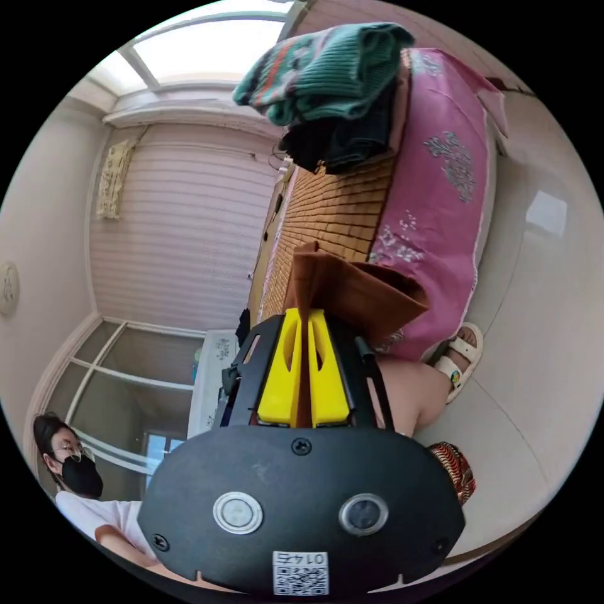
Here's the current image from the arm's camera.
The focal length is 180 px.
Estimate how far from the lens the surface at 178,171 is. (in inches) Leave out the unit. 53.6
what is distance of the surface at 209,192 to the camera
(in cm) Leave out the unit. 162.7
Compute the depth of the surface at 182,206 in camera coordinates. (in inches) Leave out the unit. 62.4
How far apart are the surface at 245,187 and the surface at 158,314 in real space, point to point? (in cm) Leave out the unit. 208.8
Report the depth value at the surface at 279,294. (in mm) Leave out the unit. 856
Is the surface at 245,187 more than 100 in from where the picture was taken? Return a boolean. False
